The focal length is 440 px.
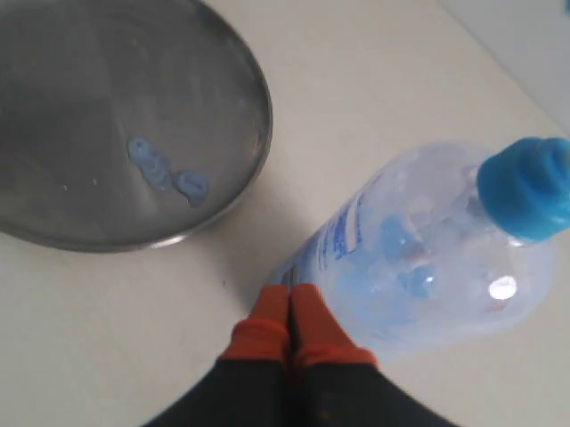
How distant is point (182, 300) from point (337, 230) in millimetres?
140

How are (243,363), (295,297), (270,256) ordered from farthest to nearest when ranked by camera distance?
1. (270,256)
2. (295,297)
3. (243,363)

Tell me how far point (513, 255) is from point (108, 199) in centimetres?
25.5

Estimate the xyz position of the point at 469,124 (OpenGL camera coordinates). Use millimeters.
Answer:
(203, 79, -482)

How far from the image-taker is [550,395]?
1.213 ft

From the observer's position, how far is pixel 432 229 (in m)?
0.171

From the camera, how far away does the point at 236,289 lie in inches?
12.48

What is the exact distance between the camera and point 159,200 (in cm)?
32.2

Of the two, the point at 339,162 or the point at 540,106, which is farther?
the point at 540,106

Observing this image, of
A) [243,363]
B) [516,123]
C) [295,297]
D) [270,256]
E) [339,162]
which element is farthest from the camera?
[516,123]

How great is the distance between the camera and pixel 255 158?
36.0 cm

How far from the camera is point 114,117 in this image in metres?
0.338

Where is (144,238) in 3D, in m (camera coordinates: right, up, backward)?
(-0.096, -0.029, -0.305)

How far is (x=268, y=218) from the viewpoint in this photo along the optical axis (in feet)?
1.147

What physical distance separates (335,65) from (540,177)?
32.8cm

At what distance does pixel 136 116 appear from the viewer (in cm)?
34.4

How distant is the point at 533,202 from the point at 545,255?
4.6cm

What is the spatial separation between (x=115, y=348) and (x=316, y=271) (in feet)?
0.465

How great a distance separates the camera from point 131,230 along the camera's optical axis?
306 millimetres

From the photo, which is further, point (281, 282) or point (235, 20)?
point (235, 20)

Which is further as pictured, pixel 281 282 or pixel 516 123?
pixel 516 123

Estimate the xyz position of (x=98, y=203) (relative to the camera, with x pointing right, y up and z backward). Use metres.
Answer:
(-0.129, -0.004, -0.307)

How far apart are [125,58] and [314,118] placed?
0.170 meters
